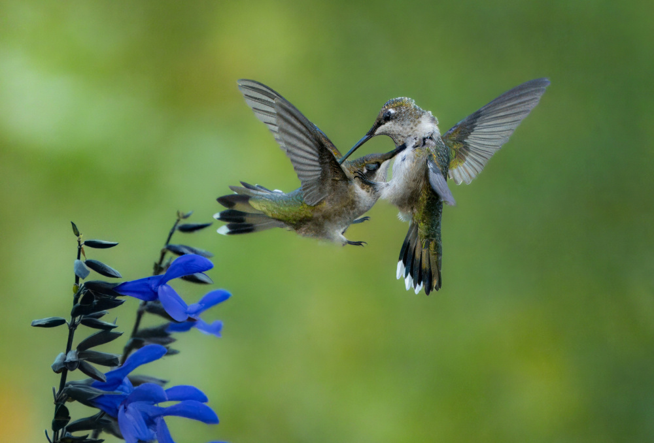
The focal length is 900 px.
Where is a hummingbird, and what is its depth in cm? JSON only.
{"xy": [439, 164], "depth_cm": 32.4}
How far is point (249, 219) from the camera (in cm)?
31.1
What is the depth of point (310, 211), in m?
0.31
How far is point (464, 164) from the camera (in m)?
0.36
